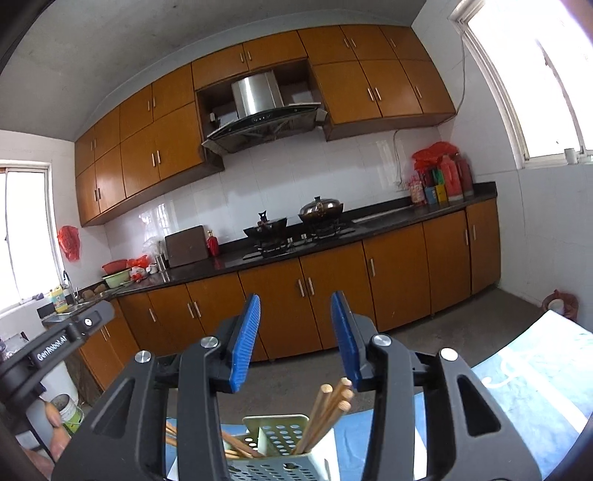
> How far is the surface at 343,120 from me, looking through this camera?
1.37 m
> how much deeper in the frame is the surface at 229,245 than the surface at 296,235
0.31 m
> Is the surface at 192,275 more remote from the camera than the surface at 244,162? Write 1 for yes and 0 for no.
0
> Depth to the surface at 176,255, please.
1.81 m
> What's the straight distance from the surface at 229,245 over to the surface at 343,120?
1.31 m
> Estimate how far from the lens the surface at 165,218 is.
1.87 m
